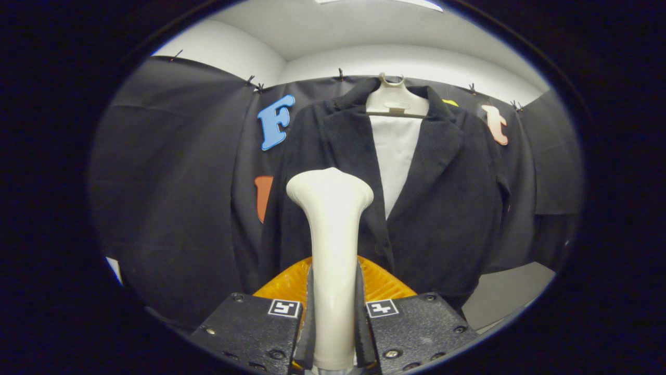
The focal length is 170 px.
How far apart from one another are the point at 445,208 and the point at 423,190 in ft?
0.137

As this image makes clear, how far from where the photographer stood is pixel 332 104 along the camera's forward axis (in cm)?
23.5

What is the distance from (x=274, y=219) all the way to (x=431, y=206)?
0.231 metres

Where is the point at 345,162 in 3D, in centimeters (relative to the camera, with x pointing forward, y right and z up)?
(20.6, 1.1, 4.4)

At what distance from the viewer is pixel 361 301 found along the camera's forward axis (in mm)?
73

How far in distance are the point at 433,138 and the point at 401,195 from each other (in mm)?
98

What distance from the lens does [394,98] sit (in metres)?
0.229

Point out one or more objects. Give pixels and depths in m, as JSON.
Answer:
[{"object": "hanging black jacket", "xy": [442, 208], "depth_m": 0.179}]

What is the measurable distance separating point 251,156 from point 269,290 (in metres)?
0.822

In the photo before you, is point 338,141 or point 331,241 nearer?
point 331,241

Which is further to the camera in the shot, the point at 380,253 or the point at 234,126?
the point at 234,126

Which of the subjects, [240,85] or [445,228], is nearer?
[445,228]

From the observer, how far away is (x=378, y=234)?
0.187m

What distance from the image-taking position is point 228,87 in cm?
59.4

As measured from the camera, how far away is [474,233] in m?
0.166

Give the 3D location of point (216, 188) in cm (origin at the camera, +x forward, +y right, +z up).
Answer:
(64.2, -55.2, 3.2)

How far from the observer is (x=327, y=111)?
23.8 cm

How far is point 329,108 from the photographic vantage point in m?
0.235
